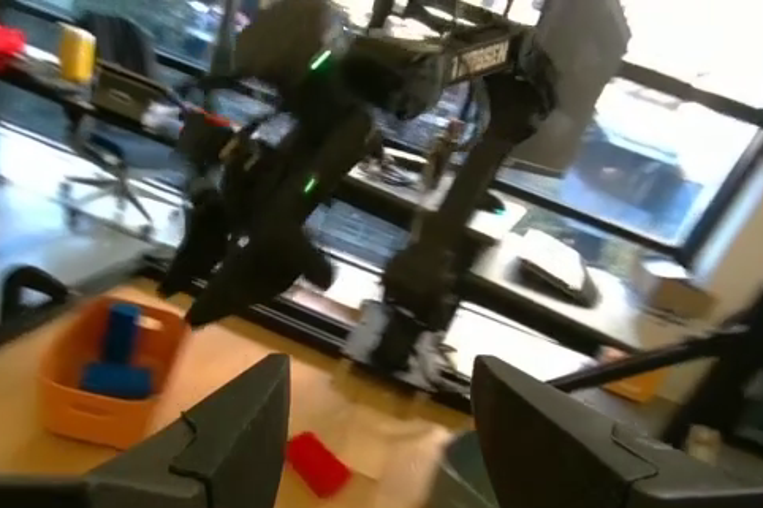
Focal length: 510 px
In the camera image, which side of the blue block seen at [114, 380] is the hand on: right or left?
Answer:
Right.
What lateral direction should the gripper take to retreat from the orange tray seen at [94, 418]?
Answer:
Right.
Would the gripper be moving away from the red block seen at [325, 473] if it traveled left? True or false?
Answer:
False.
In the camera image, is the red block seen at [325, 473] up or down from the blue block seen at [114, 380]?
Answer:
Down.
